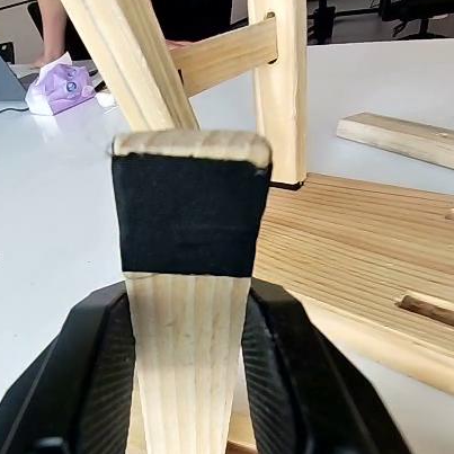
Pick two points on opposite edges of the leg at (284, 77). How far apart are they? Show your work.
Real span ≈ 3.5 cm
Opposite edges: (254, 79), (305, 77)
Span in pixels = √((305 − 254)² + (79 − 77)²) = 51 px
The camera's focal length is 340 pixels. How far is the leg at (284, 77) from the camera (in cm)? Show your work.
Distance = focal length × real span ÷ span in pixels = 340 × 3.5 ÷ 51 = 23.3 cm
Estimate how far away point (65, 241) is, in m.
0.330
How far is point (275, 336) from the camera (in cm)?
6.9
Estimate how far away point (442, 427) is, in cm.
15.2
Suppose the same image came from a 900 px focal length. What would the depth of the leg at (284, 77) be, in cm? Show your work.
Distance = focal length × real span ÷ span in pixels = 900 × 3.5 ÷ 51 = 61.8 cm
